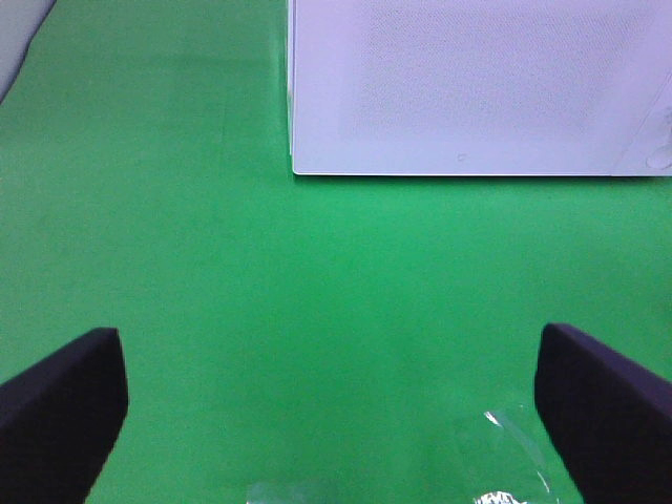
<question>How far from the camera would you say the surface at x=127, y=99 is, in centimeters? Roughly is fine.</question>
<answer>Depth: 63 cm.</answer>
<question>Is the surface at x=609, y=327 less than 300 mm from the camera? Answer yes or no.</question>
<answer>No.</answer>
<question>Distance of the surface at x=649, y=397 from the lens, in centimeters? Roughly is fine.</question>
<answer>Somewhere near 9 cm.</answer>
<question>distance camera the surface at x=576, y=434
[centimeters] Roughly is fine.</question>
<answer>About 11 cm.</answer>
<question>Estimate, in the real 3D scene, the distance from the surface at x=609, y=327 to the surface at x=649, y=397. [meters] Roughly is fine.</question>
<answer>approx 0.41 m</answer>
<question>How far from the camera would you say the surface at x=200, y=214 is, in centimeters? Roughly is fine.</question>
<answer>I'd say 51 cm.</answer>
